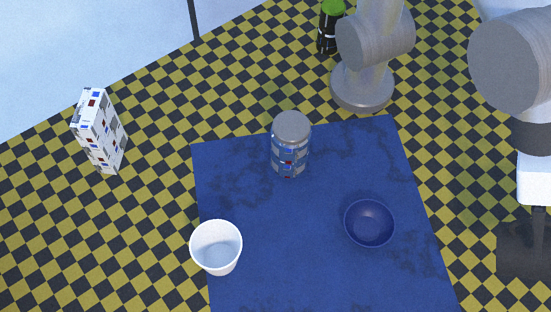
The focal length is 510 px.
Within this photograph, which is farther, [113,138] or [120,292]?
[113,138]

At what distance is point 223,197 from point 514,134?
553mm

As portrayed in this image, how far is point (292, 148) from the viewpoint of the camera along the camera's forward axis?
2.985 ft

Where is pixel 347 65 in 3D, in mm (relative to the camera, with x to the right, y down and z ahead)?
(143, -178, 1006)

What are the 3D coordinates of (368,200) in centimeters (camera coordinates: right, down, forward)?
(17.7, 8.4, 96.3)

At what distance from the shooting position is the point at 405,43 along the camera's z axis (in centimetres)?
95.6

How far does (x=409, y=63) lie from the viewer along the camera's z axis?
1170mm

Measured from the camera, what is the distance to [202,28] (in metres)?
2.398

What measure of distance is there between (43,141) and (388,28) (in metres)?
0.729

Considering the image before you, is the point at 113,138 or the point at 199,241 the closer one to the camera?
the point at 199,241

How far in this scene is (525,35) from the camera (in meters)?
0.505

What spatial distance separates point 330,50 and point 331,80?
0.095 meters

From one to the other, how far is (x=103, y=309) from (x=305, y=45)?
2.341 feet

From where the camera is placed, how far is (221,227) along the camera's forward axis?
2.957 ft

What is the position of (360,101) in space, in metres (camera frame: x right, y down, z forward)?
(0.180, -0.115, 1.073)

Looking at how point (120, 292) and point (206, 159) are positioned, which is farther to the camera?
point (206, 159)

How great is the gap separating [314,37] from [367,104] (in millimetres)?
242

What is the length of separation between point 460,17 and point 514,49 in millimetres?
784

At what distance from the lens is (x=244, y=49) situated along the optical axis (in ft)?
3.883

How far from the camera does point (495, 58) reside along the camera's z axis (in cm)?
55.2

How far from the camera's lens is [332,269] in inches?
36.67
